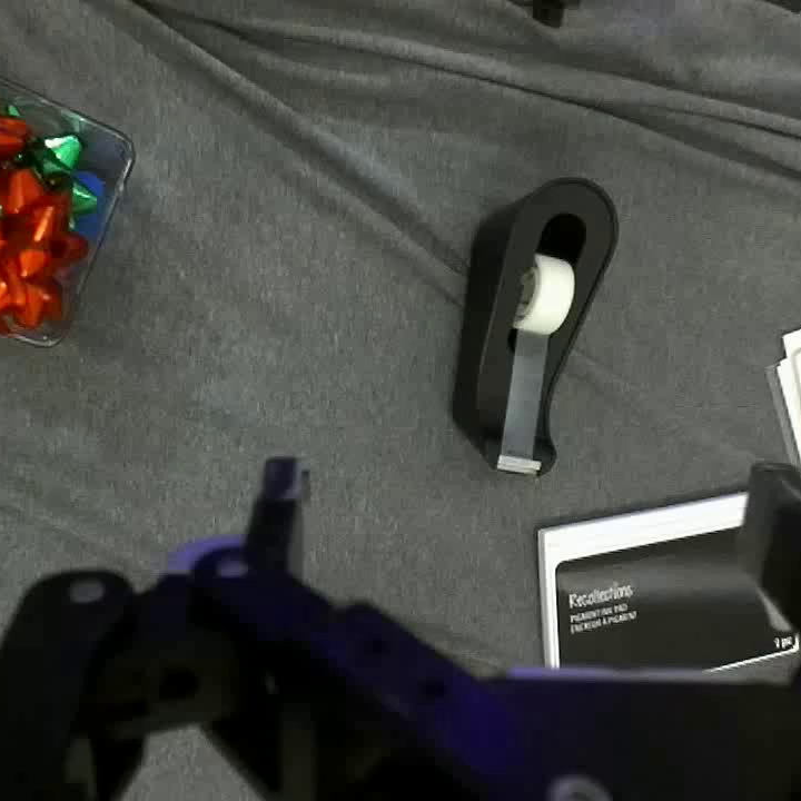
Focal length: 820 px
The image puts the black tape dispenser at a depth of 473 mm.
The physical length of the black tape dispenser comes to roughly 165 mm.
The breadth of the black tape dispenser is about 67 mm.
